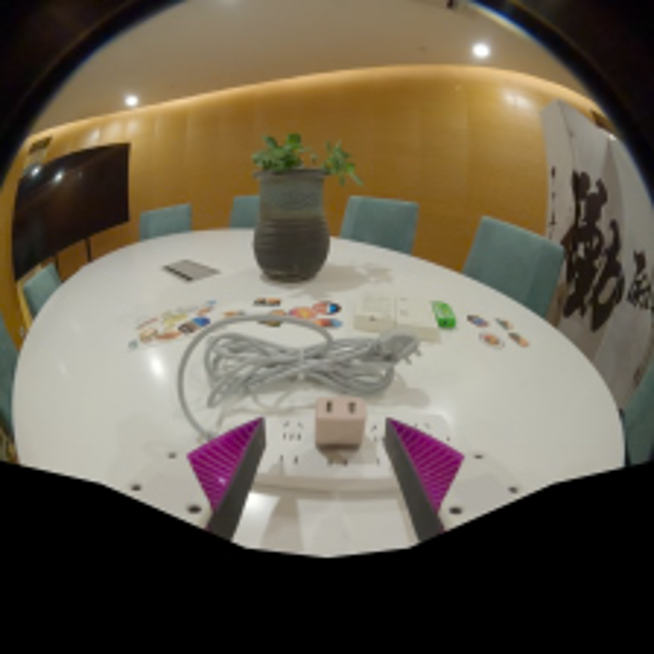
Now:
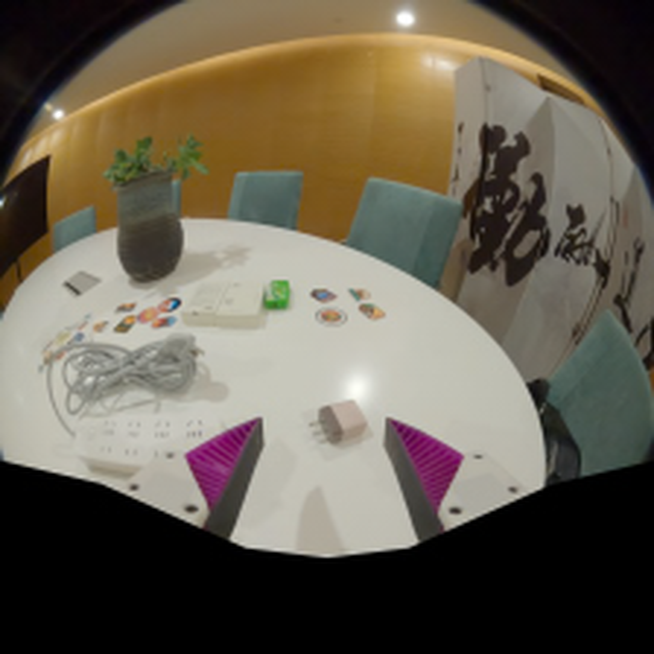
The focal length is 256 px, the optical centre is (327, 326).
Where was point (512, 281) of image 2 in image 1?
[596, 326]
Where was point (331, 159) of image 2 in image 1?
[432, 193]
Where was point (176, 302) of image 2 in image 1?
[334, 306]
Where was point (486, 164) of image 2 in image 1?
[578, 211]
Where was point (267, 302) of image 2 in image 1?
[438, 319]
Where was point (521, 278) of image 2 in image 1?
[602, 323]
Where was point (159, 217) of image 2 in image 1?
[312, 217]
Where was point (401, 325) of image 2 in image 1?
[542, 354]
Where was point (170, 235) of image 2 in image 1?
[322, 238]
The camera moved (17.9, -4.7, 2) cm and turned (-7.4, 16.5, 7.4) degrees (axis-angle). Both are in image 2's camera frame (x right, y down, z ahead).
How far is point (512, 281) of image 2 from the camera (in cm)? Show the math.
Match in image 1: (596, 326)
Lens distortion: too large to triangulate
Depth ≈ 102.9 cm
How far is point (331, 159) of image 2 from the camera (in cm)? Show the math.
Match in image 1: (432, 193)
Lens distortion: too large to triangulate
Depth ≈ 205.4 cm
